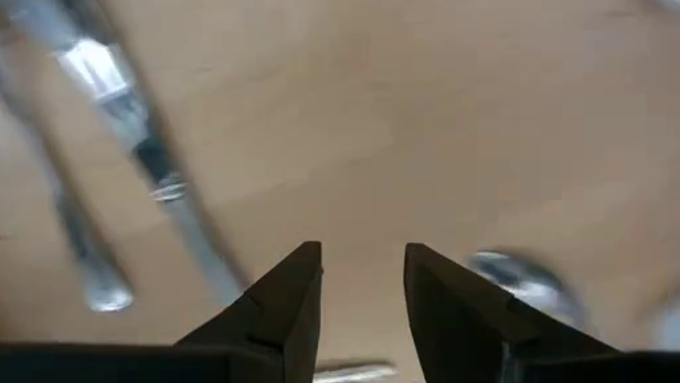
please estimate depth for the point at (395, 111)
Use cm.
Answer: Somewhere near 17.6 cm.
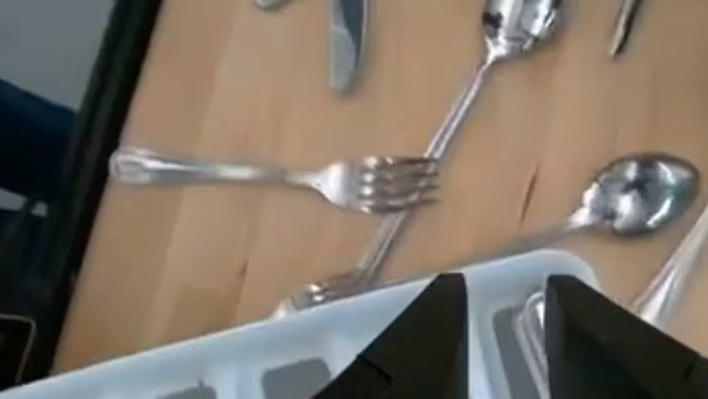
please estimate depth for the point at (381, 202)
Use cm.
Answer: Somewhere near 34.3 cm.
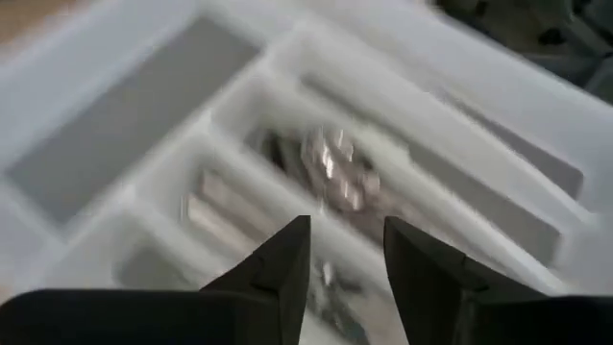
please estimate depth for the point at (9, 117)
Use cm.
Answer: Somewhere near 21.9 cm.
